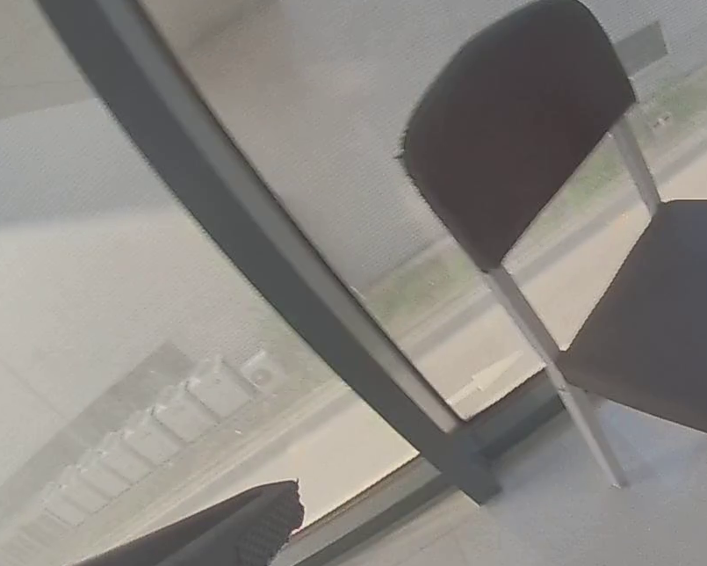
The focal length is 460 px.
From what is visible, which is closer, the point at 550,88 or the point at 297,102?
the point at 550,88

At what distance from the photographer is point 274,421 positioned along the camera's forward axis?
0.921m

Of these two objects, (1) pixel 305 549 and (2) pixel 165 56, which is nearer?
(2) pixel 165 56

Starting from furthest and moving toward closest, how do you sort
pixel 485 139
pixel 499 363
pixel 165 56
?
pixel 499 363
pixel 165 56
pixel 485 139

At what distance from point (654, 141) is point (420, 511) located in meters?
0.976

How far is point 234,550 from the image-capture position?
0.083 m

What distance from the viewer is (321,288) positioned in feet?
2.264

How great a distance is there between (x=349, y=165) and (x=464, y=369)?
0.495 metres

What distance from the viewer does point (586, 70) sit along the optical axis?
497mm

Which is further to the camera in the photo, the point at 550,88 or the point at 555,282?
the point at 555,282

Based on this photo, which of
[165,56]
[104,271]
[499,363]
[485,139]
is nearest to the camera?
[485,139]

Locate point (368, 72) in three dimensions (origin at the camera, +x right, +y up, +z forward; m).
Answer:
(0.011, 0.329, 0.683)

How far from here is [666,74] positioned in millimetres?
720

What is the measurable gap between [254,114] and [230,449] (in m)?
0.650

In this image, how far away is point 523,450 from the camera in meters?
0.921

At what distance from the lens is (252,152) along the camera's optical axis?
0.720m

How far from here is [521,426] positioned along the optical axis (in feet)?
3.013

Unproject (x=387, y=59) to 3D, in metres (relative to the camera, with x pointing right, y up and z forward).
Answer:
(0.040, 0.352, 0.678)

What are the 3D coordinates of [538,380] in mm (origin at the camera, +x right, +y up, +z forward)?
(406, -225, 953)

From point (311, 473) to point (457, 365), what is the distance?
402mm

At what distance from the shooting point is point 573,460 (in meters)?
0.824

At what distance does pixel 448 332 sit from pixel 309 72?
1.801 ft

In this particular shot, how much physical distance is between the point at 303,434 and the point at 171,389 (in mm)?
273
